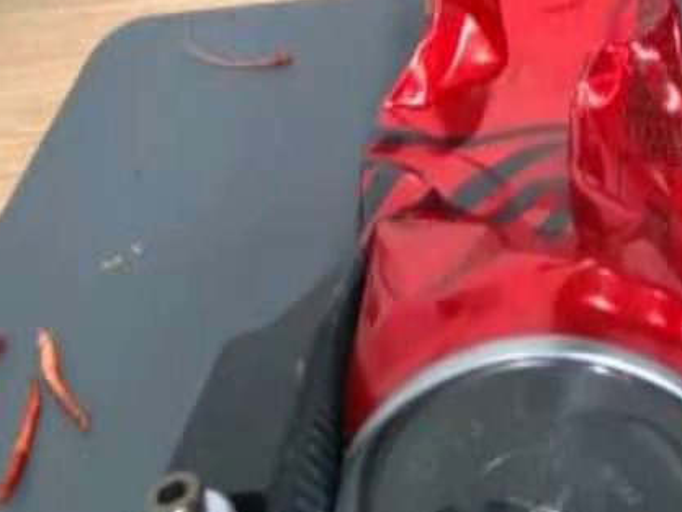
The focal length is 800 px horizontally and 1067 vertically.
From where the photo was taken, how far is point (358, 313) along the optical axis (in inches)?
4.55

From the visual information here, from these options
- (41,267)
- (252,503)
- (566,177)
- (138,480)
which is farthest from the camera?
(41,267)

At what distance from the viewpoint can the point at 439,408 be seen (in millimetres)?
94

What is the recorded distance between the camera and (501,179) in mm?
113

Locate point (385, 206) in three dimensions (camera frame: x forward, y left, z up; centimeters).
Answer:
(12.0, -0.7, 0.5)

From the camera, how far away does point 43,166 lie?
0.254m

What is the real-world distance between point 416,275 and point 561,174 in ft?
0.077

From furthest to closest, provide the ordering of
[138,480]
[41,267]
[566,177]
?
[41,267] > [138,480] > [566,177]

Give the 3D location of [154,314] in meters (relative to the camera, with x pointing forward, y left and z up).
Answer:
(0.206, 0.045, -0.011)

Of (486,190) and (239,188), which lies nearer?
(486,190)

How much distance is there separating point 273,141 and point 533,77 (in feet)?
0.396

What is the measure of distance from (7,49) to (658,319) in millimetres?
266

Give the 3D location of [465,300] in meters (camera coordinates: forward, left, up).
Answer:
(0.097, -0.016, -0.004)

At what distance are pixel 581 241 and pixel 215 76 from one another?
17.7cm

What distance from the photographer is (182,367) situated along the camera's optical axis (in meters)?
0.193

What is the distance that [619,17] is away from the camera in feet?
0.406

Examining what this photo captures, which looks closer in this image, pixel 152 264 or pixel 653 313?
pixel 653 313

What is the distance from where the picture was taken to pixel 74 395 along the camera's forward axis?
0.199 metres

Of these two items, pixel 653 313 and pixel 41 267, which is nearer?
pixel 653 313

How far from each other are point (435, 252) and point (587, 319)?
0.025 meters

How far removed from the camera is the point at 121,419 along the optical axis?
0.190 metres

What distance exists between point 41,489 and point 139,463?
0.073 ft

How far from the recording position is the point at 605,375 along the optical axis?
8.7cm
